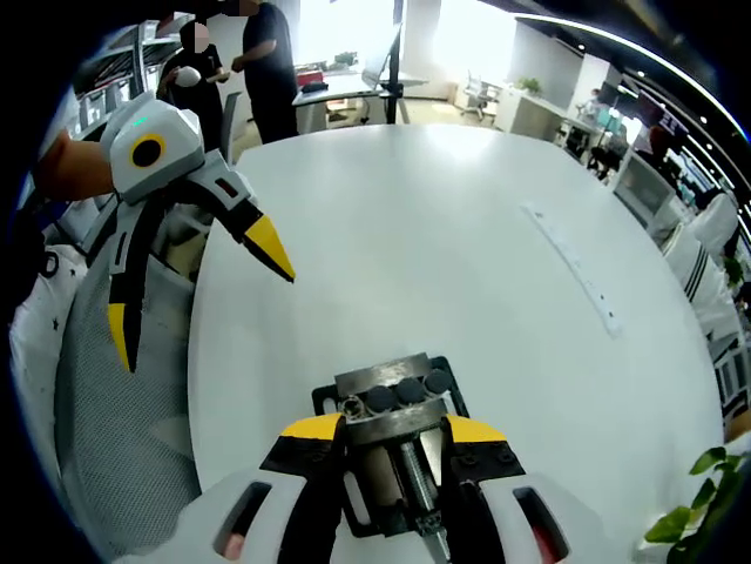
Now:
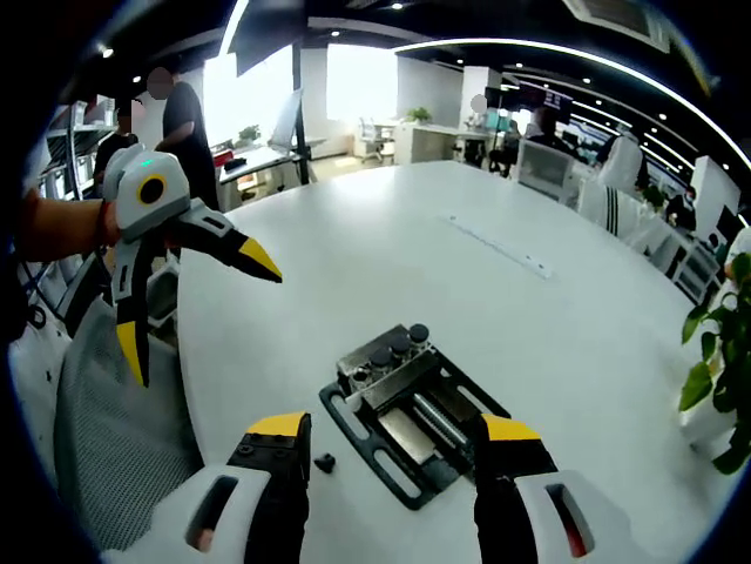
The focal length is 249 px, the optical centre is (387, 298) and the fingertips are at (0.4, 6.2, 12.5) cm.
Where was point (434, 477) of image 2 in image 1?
[387, 523]
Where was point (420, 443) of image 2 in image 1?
[389, 490]
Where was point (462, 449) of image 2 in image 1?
[426, 512]
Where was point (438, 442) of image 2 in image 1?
[407, 495]
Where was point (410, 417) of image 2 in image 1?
[390, 461]
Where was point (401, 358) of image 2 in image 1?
[406, 403]
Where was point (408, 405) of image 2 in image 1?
[394, 450]
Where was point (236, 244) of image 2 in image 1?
[245, 223]
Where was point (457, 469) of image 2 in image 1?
[408, 526]
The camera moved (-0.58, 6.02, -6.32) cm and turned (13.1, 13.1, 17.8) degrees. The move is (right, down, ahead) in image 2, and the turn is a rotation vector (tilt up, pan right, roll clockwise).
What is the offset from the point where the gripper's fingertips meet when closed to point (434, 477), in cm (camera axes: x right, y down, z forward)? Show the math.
Same point in image 1: (387, 523)
Lens distortion: too large to triangulate
Depth ≈ 16.4 cm
Right of the camera ≈ 3.9 cm
Down from the camera ≈ 14.7 cm
From the fingertips = (right, down, depth) − fingertips = (3.9, 14.7, 16.4) − (0.4, 6.2, 12.5) = (3.5, 8.5, 3.9) cm
Would the fingertips close on that exact spot? no
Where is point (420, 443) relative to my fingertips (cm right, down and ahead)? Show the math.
Same point in image 1: (389, 490)
Lens distortion: too large to triangulate
Depth ≈ 18.4 cm
Right of the camera ≈ 2.8 cm
Down from the camera ≈ 12.3 cm
From the fingertips = (right, down, depth) − fingertips = (2.8, 12.3, 18.4) − (0.4, 6.2, 12.5) = (2.4, 6.1, 5.9) cm
Would the fingertips close on that exact spot? no
